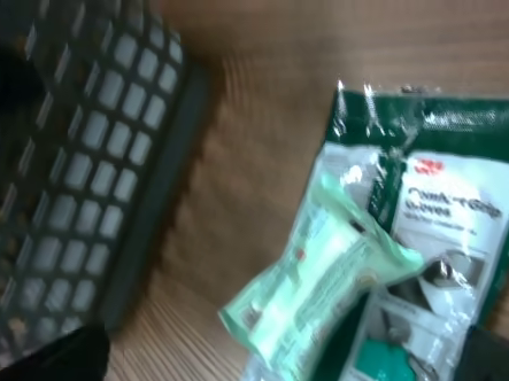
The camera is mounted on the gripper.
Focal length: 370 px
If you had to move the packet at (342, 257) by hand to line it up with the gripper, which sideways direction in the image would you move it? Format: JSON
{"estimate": "left"}
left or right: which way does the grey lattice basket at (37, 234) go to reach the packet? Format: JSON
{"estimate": "right"}
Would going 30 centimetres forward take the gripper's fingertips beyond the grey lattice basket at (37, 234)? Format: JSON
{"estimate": true}
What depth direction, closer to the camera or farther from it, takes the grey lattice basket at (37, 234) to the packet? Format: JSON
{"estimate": "closer"}
